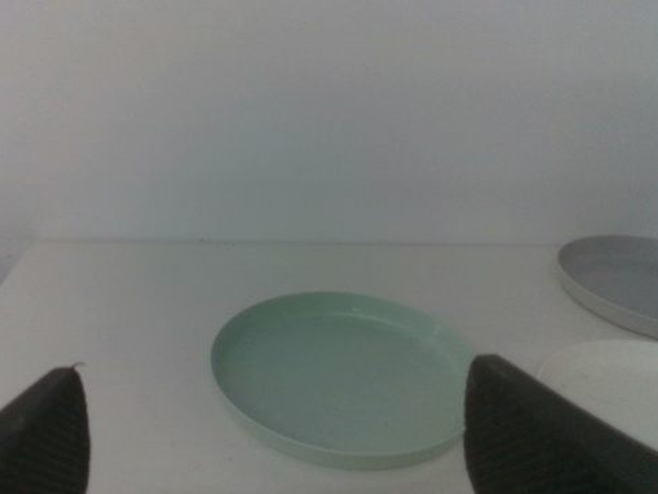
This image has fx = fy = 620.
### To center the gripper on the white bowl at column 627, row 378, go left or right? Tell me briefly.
Should be right.

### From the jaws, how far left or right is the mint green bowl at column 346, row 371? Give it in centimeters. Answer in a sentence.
My estimate is 6.1 cm to the right.

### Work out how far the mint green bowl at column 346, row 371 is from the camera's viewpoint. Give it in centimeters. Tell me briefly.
Looks like 44.3 cm.

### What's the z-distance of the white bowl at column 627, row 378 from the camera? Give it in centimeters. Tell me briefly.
44.5 cm from the camera.

